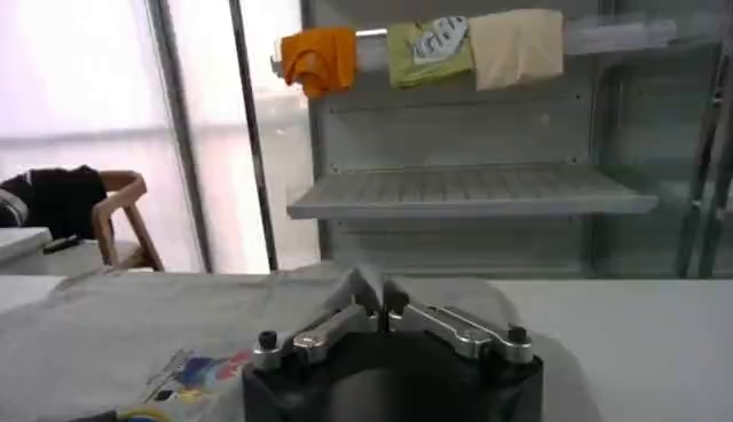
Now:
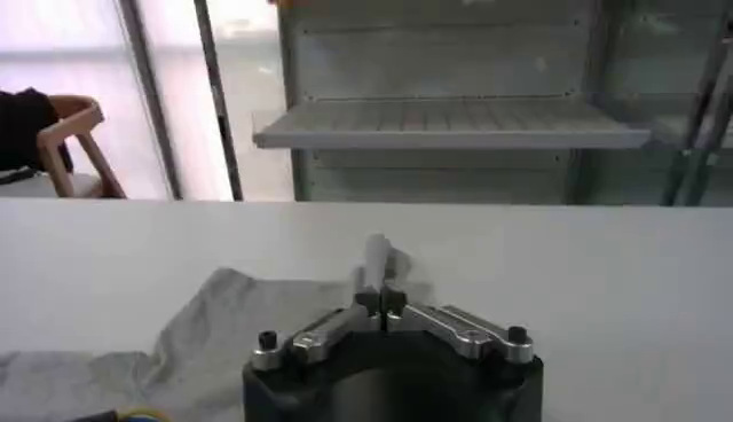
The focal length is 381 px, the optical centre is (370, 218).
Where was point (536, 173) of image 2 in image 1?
[552, 234]
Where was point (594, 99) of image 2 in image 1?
[601, 165]
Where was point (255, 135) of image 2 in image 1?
[288, 207]
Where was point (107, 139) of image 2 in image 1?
[146, 208]
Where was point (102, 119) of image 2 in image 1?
[145, 191]
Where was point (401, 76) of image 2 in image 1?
[419, 148]
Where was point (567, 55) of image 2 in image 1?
[572, 126]
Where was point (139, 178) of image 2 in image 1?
[172, 243]
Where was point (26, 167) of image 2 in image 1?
[75, 236]
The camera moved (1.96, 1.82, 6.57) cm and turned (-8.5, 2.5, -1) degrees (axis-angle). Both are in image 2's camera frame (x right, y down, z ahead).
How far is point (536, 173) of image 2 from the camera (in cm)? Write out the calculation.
Same point in image 1: (552, 234)
Lens distortion: small
Corrected for the turn = (552, 234) rotated by (8.5, -2.5, 1) degrees = (533, 181)
Parallax in y = 181 - 173 = 8 px, too small to triangulate
Depth ≈ 121.0 cm
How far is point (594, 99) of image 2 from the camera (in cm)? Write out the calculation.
Same point in image 1: (601, 165)
Lens distortion: small
Corrected for the turn = (601, 165) rotated by (8.5, -2.5, 1) degrees = (587, 112)
Parallax in y = 112 - 99 = 13 px
Pixels from centre = 112 - 218 = -106 px
Depth = (focal length × move down - pixels from centre × move ahead) / parallax = (381 × 1.82 - (-106) × 6.57) / 13 = (693.42 - (-696.42)) / 13 = 1389.84 / 13 = 106.9 cm
